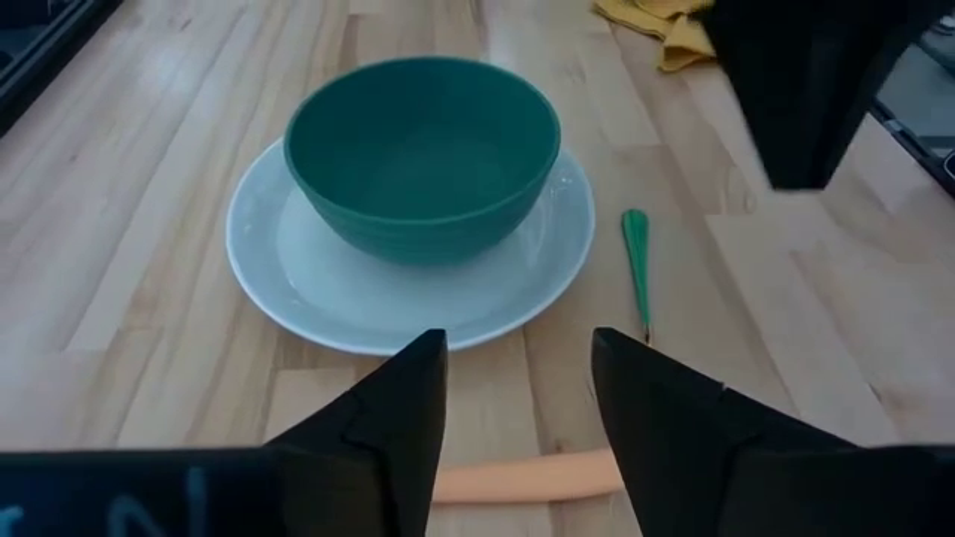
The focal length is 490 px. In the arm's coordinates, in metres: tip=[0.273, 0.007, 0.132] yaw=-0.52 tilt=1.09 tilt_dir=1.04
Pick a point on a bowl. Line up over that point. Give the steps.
Bowl: at (423, 140)
Going straight down, the gripper lands at: (503, 527)
Offset right in the image ≈ -0.048 m
Offset up in the image ≈ 0.229 m
Image right, in the arm's axes = (cos(yaw), sin(yaw)) = (cos(-0.52), sin(-0.52)) = (0.868, -0.497)
Image up, in the arm's axes = (-sin(yaw), cos(yaw)) = (0.497, 0.868)
Move = offset right × image right + offset up × image up = -0.048 × (0.868, -0.497) + 0.229 × (0.497, 0.868) = (0.072, 0.223) m
New position = tip + move = (0.273, 0.007) + (0.072, 0.223) = (0.345, 0.230) m
Distance to move = √(0.072² + 0.223²) = 0.234 m
Lined up already (within 0.02 m)? 0.234 ≥ 0.02, so no
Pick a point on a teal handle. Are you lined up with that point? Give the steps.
Teal handle: at (634, 217)
Going straight down, the gripper lands at: (503, 527)
Offset right in the image ≈ 0.098 m
Offset up in the image ≈ 0.195 m
Image right, in the arm's axes = (cos(yaw), sin(yaw)) = (cos(-0.52), sin(-0.52)) = (0.868, -0.497)
Image up, in the arm's axes = (-sin(yaw), cos(yaw)) = (0.497, 0.868)
Move = offset right × image right + offset up × image up = 0.098 × (0.868, -0.497) + 0.195 × (0.497, 0.868) = (0.182, 0.121) m
New position = tip + move = (0.273, 0.007) + (0.182, 0.121) = (0.455, 0.128) m
Distance to move = √(0.182² + 0.121²) = 0.219 m
Lined up (within 0.02 m)? 0.219 ≥ 0.02, so no
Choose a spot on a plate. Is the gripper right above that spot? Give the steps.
Plate: at (355, 303)
Going straight down, the gripper lands at: (503, 527)
Offset right in the image ≈ -0.081 m
Offset up in the image ≈ 0.116 m
Image right, in the arm's axes = (cos(yaw), sin(yaw)) = (cos(-0.52), sin(-0.52)) = (0.868, -0.497)
Image up, in the arm's axes = (-sin(yaw), cos(yaw)) = (0.497, 0.868)
Move = offset right × image right + offset up × image up = -0.081 × (0.868, -0.497) + 0.116 × (0.497, 0.868) = (-0.013, 0.141) m
New position = tip + move = (0.273, 0.007) + (-0.013, 0.141) = (0.260, 0.148) m
Distance to move = √((-0.013)² + 0.141²) = 0.142 m
Lined up (within 0.02 m)? 0.142 ≥ 0.02, so no
